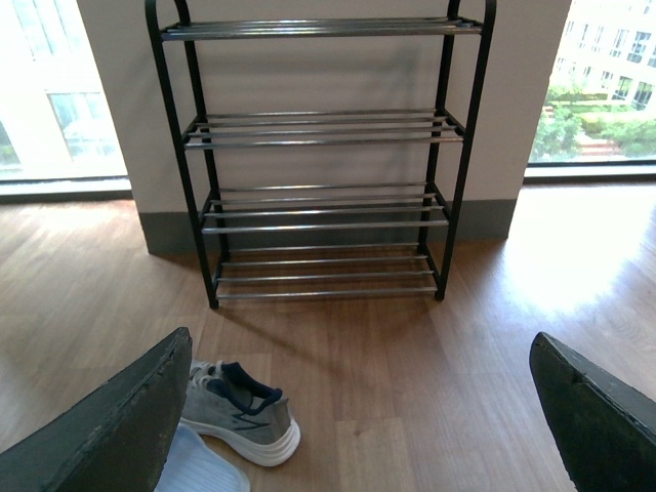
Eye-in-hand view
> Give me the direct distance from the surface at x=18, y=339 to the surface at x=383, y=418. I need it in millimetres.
725 millimetres.
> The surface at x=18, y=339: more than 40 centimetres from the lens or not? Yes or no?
Yes.
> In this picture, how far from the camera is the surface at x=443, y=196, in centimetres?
106.0 centimetres.
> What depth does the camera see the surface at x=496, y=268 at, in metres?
1.013 metres.
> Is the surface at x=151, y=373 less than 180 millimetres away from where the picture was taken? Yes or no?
Yes.
